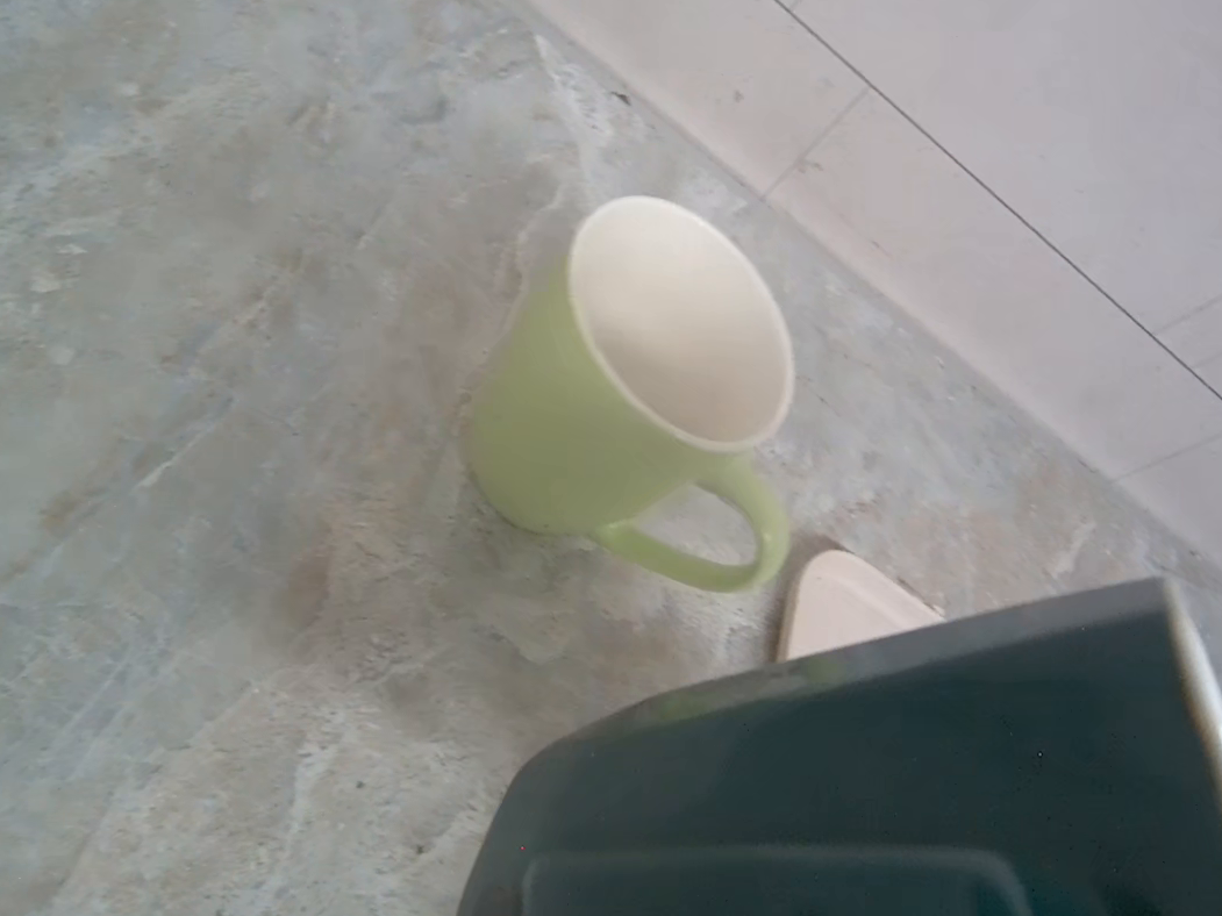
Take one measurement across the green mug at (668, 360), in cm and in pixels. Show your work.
Real span ≈ 11.2 cm
Edge pixels: (605, 547), (714, 228)
Apparent span = √((714 − 605)² + (547 − 228)²) = 337 px
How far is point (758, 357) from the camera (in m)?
0.255
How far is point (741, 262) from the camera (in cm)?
25.7
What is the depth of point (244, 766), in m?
0.228
